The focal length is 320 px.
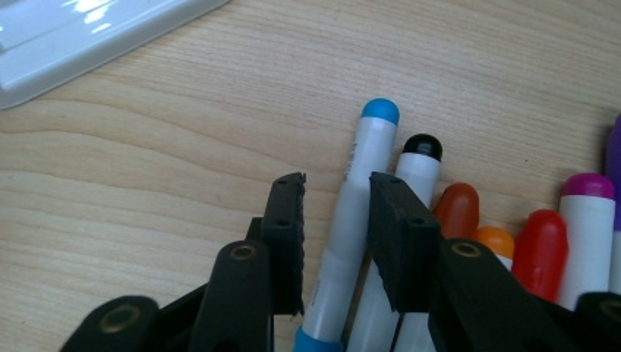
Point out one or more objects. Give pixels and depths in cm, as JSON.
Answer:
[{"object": "black-capped marker", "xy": [421, 157], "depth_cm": 11.5}, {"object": "light-blue marker", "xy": [362, 191], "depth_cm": 11.8}]

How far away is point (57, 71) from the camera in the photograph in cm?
13.0

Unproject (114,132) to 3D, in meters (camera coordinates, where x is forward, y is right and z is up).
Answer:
(0.133, -0.082, 0.018)

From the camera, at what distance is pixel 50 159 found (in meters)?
0.13

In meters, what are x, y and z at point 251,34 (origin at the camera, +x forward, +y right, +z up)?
(0.137, -0.025, 0.061)

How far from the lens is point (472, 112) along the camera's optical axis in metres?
0.13

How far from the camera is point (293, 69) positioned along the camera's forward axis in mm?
135

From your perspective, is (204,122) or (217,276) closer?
(217,276)

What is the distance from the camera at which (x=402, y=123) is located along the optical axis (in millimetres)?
132

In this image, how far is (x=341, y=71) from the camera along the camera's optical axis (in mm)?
135

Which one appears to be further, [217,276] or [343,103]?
[343,103]

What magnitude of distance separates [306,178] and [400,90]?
0.05 meters

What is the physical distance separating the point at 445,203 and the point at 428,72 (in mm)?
56

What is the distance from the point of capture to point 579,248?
0.372ft

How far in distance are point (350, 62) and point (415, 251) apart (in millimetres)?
92

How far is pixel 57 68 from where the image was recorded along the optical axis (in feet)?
0.42

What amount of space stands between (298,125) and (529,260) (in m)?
0.10
